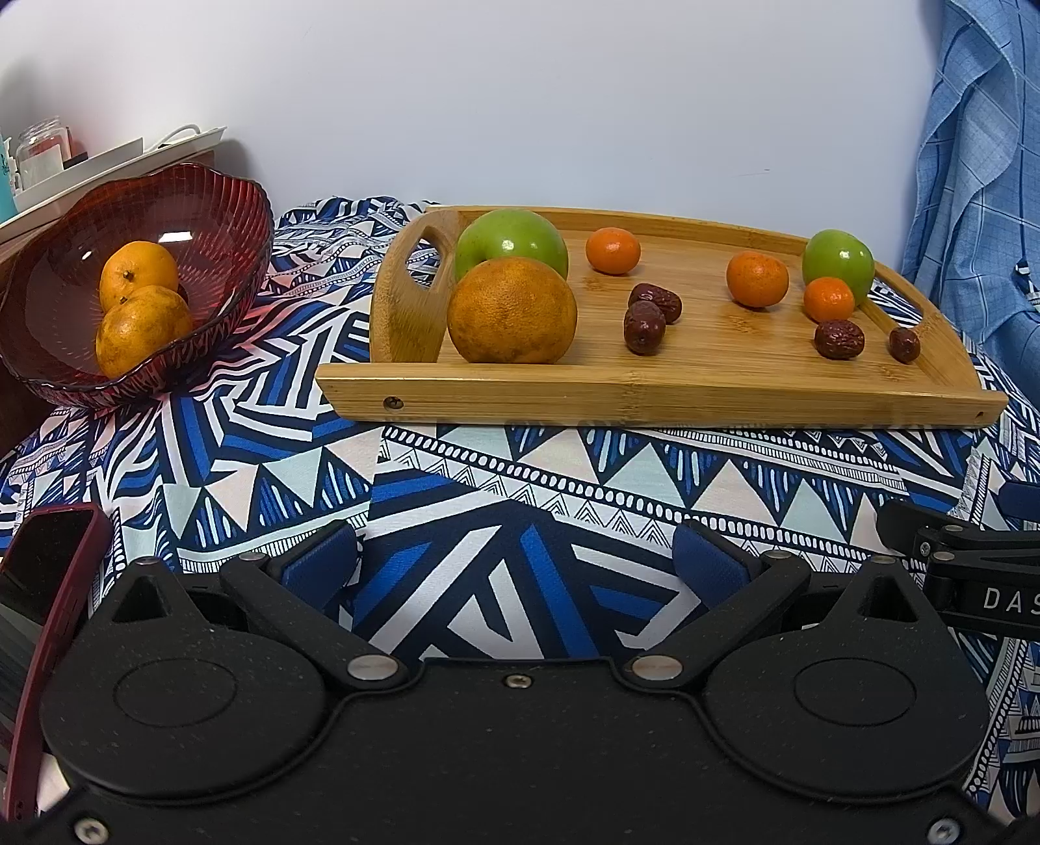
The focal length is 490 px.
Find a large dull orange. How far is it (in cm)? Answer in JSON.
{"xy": [511, 309], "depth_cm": 17.0}
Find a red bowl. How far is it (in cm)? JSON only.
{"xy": [211, 218], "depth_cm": 28.3}
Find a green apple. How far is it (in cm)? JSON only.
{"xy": [504, 233], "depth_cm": 21.4}
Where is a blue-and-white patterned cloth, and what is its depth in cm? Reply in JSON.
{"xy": [511, 541], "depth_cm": 15.5}
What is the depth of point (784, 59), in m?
0.397
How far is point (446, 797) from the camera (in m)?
0.038
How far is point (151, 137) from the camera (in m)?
0.458
